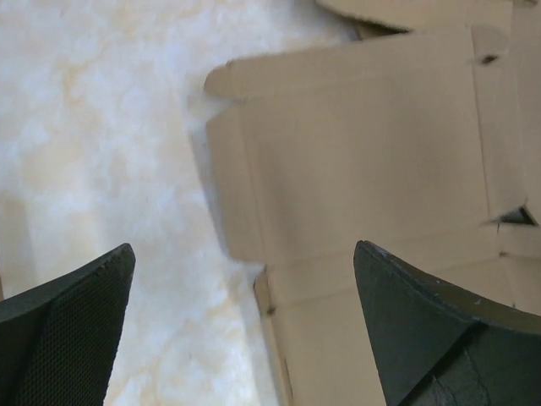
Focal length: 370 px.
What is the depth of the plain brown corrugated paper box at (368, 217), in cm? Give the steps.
Real size ≈ 23.8 cm
Opposite edges: (230, 252), (520, 179)
Size in the image = √((520 − 230)² + (252 − 179)²) = 299 px
Distance from the camera = focal length × real size ÷ size in the image = 370 × 23.8 ÷ 299 = 29.5 cm
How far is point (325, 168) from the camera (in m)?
0.296
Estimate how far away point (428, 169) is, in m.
0.297
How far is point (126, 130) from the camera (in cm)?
29.7
